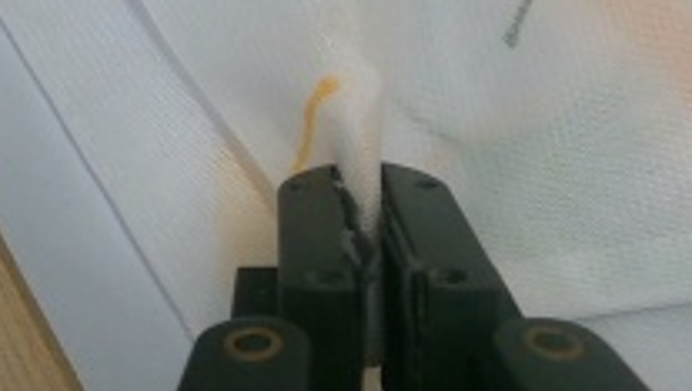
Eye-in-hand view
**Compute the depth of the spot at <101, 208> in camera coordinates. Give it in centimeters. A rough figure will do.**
The spot at <101, 208> sits about 12 centimeters away.

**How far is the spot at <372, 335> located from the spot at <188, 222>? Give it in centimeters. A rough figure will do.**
4 centimeters or so.

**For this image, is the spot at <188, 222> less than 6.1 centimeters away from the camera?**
No

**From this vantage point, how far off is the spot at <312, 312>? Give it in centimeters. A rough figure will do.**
Somewhere near 8 centimeters.

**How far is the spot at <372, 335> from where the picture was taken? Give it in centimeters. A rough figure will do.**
I'd say 9 centimeters.

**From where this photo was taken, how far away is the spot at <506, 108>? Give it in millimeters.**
Its depth is about 122 millimeters.

